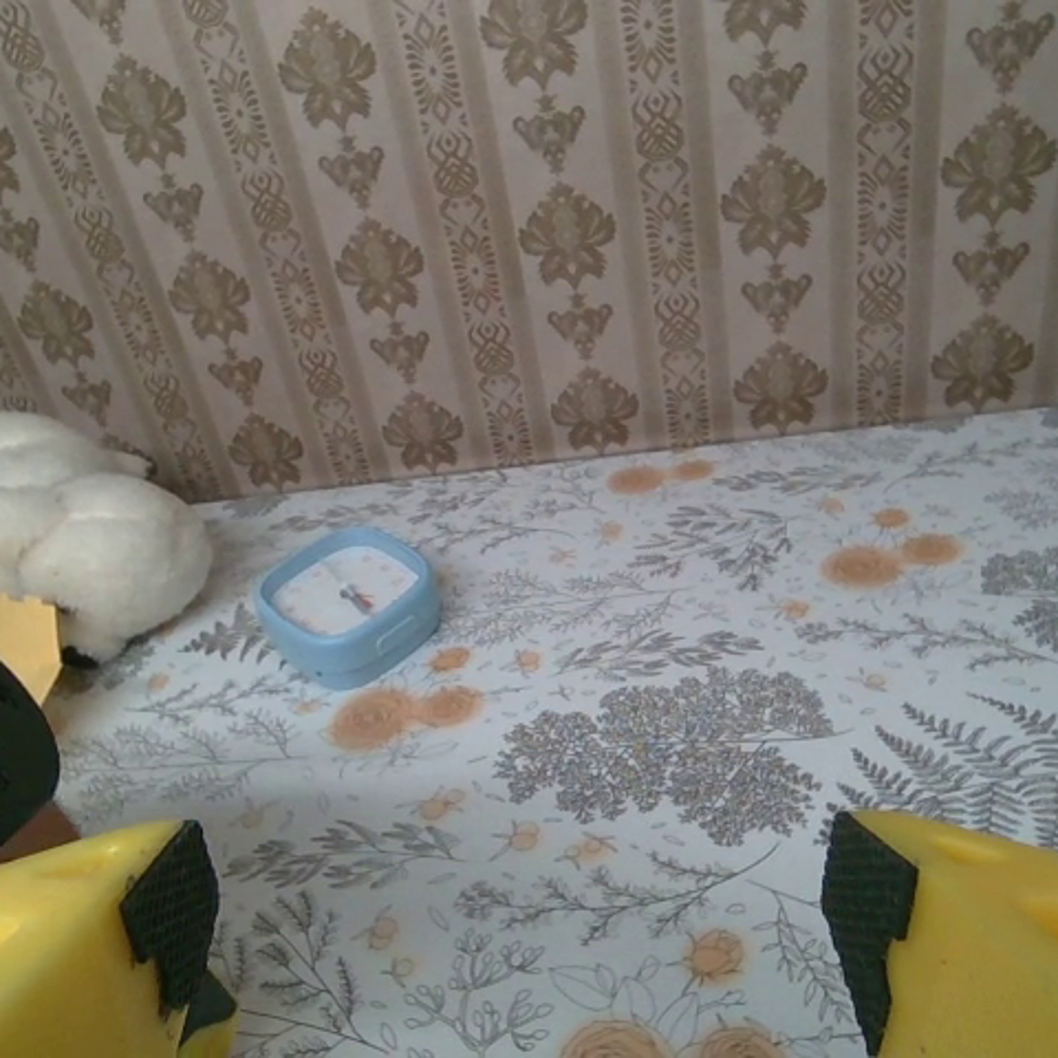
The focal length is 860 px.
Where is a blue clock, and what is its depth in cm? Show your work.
Position in the image: (344, 607)
Edges: (280, 651), (426, 560)
Size in pixels = √((426 - 280)² + (651 - 560)²) = 172 px
Actual size ≈ 9.6 cm
Distance from the camera = focal length · actual size / size in pixels = 860 · 9.6 / 172 = 48.0 cm
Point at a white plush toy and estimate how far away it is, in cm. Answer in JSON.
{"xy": [47, 516], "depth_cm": 50.4}
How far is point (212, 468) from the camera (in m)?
0.754
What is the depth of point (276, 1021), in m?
0.319
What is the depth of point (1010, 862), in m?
0.075
